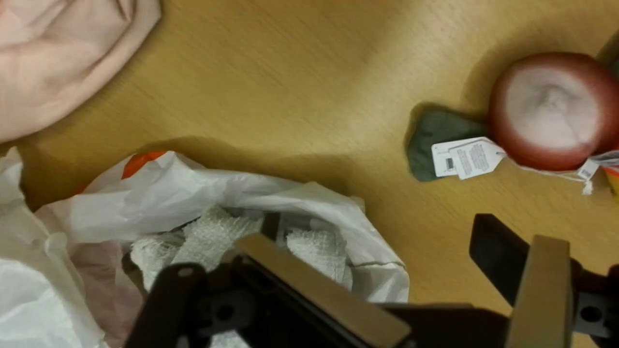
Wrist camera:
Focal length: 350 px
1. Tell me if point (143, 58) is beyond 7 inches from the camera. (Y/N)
Y
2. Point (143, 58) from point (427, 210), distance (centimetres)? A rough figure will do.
28 centimetres
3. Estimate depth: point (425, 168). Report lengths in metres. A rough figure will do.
0.30 metres
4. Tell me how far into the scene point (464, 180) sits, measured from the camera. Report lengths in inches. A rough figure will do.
12 inches
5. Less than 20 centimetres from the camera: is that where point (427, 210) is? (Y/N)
N
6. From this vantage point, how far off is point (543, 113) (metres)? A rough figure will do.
0.22 metres
